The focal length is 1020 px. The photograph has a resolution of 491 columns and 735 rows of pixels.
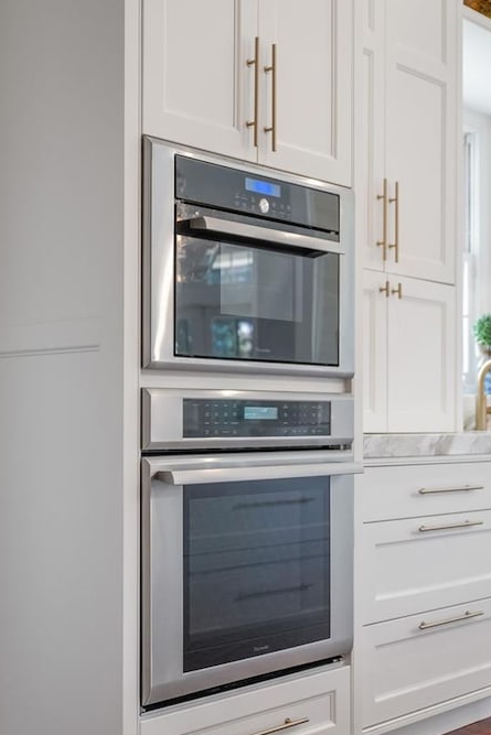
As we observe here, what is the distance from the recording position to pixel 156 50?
210 cm

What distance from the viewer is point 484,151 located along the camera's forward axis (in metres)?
4.74

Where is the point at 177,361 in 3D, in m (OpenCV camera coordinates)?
(-0.14, -0.01, 2.08)

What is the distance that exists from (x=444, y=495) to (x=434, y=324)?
0.79 m

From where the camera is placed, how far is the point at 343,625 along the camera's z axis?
249 cm

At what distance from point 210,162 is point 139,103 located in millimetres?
213

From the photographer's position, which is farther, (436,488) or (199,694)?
(436,488)

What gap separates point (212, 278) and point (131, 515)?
0.53m

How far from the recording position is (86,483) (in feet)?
6.87

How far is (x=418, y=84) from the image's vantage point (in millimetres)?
3465

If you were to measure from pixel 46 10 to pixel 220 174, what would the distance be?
0.53 meters

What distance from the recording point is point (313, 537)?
2424 mm

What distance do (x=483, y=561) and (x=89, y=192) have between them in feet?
5.69

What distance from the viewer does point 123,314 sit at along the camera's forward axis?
6.61 ft

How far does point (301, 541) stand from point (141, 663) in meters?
0.54

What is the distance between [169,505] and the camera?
81.1 inches

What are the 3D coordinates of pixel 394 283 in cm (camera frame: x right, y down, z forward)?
(48, -27, 336)

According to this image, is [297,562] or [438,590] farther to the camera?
[438,590]

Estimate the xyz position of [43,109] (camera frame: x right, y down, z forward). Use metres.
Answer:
(-0.44, -0.56, 2.26)

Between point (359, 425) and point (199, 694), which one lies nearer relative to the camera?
point (199, 694)

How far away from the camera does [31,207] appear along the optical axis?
2282 millimetres
